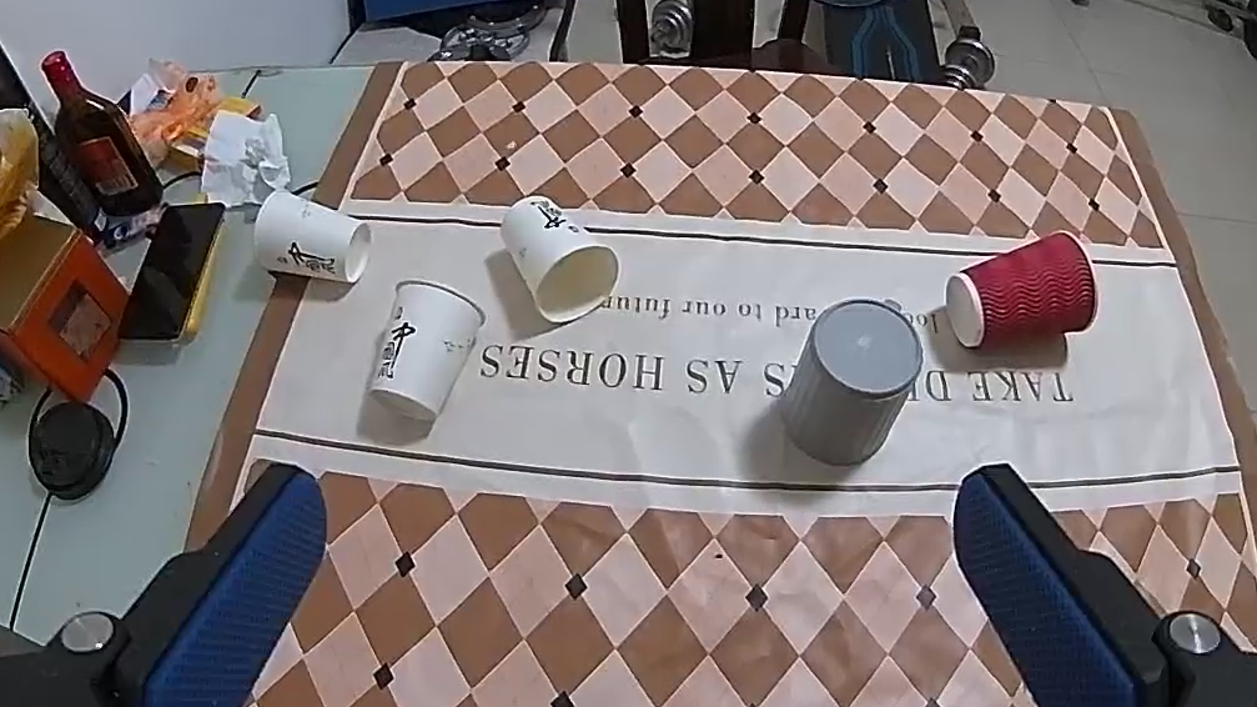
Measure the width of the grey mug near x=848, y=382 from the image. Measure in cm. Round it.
About 8 cm, judging by the image.
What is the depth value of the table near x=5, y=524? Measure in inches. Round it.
18 in from the camera.
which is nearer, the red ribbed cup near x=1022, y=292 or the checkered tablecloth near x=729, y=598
The checkered tablecloth.
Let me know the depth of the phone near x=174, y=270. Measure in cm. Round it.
It's roughly 62 cm from the lens.
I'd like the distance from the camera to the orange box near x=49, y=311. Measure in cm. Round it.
I'd say 50 cm.
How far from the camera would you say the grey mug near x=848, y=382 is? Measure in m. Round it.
Approximately 0.46 m.
